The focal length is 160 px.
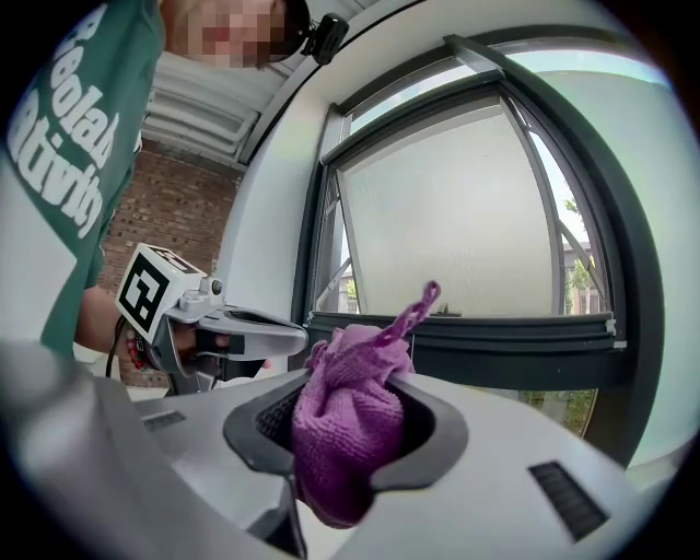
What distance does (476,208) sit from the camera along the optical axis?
15.69 inches

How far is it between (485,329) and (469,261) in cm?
26.5

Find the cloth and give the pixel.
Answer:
(348, 421)

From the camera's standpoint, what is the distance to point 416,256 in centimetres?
54.0

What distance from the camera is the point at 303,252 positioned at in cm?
62.0

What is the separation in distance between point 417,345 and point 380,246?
1.386 ft

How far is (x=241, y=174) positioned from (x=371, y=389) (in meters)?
2.061

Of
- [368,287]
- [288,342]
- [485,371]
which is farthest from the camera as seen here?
[368,287]

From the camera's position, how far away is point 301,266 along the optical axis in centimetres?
61.1

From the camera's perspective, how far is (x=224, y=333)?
113 millimetres

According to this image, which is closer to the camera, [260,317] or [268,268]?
[260,317]

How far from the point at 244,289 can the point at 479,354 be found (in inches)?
24.51

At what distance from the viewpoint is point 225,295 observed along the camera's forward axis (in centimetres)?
42.5

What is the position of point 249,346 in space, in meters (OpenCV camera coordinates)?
(-0.086, 0.052, 0.124)

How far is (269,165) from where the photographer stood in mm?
532

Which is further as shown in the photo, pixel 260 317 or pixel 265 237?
pixel 265 237

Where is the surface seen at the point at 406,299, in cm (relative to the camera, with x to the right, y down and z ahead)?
(19.9, 4.7, 56.4)

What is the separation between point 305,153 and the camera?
0.659 metres
